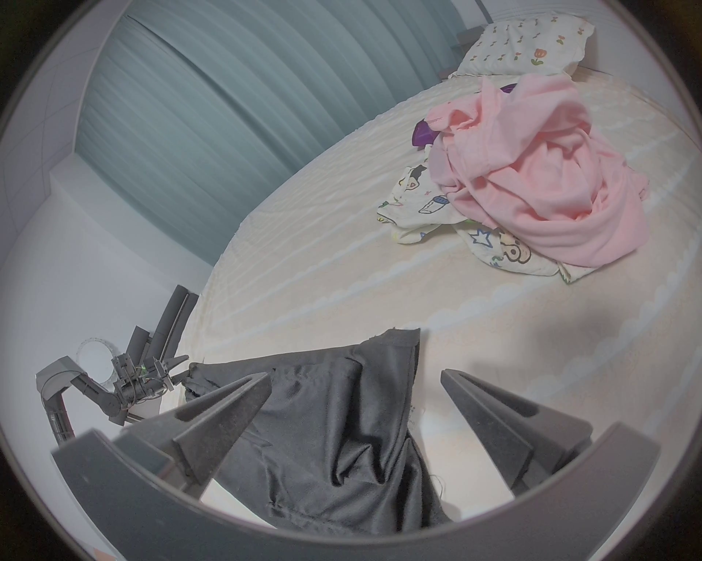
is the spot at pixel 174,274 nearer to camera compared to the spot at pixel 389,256 No
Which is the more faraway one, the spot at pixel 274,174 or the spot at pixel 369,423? The spot at pixel 274,174 sits farther back.
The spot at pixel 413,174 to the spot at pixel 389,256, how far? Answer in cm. Looks like 11.6 cm.
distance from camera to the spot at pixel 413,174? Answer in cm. The depth is 22.3 cm.
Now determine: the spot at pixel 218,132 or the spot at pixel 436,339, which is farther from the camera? The spot at pixel 218,132 is more distant.
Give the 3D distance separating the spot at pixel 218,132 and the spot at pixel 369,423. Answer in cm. Around 184.1 cm.
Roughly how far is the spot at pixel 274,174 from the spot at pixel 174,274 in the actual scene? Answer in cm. Estimated: 171.0 cm.
